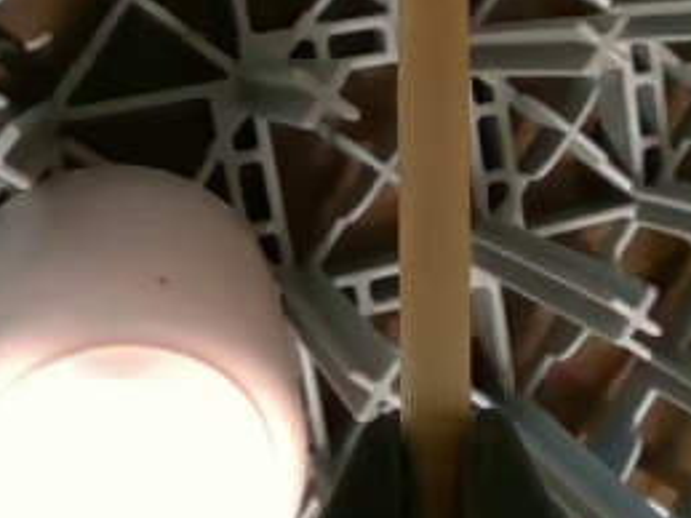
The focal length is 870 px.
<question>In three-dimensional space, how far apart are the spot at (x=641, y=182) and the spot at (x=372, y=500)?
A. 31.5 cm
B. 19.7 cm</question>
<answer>B</answer>
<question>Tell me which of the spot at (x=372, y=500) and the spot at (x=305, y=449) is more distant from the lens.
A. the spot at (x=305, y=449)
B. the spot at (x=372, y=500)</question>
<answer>A</answer>
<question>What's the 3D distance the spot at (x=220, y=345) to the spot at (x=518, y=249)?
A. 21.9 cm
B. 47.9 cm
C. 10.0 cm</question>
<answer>C</answer>
